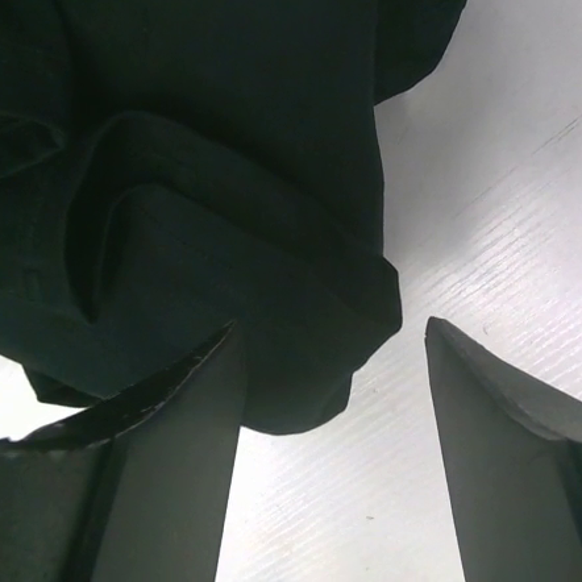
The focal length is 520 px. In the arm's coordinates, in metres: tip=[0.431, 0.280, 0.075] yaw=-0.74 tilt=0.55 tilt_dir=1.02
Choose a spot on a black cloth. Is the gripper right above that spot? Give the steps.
Black cloth: pixel (150, 161)
Spot straight below the gripper: (339, 324)
Gap right in the image ≈ -0.057 m
Gap up in the image ≈ 0.047 m
Image right, in the arm's axes = (cos(yaw), sin(yaw)) = (cos(-0.74), sin(-0.74)) = (0.738, -0.674)
Image up, in the arm's axes = (-sin(yaw), cos(yaw)) = (0.674, 0.738)
Move = gap right × image right + gap up × image up = -0.057 × (0.738, -0.674) + 0.047 × (0.674, 0.738) = (-0.010, 0.073) m
Goal = tip + move = (0.431, 0.280) + (-0.010, 0.073) = (0.421, 0.353) m
Length of the move = √((-0.010)² + 0.073²) = 0.074 m
Lined up (within 0.02 m)? 0.074 ≥ 0.02, so no
